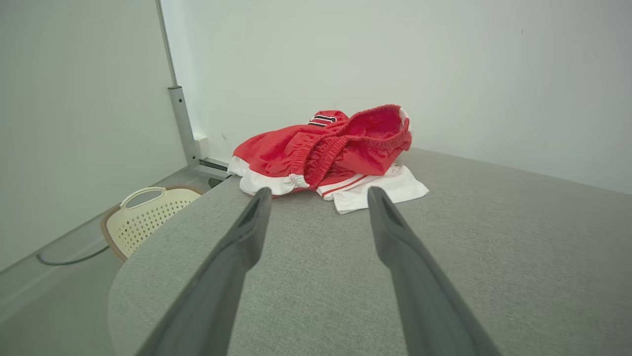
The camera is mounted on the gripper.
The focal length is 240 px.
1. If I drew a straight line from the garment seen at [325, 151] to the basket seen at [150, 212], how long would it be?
roughly 651mm
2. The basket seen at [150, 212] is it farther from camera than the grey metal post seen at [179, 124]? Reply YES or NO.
NO
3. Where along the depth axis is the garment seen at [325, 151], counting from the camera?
roughly 310mm
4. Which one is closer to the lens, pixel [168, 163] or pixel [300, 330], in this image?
pixel [300, 330]
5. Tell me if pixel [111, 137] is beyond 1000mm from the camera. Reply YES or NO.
NO
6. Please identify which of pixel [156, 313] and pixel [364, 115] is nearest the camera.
pixel [156, 313]
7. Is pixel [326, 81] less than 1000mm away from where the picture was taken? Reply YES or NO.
YES
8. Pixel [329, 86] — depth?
roughly 690mm
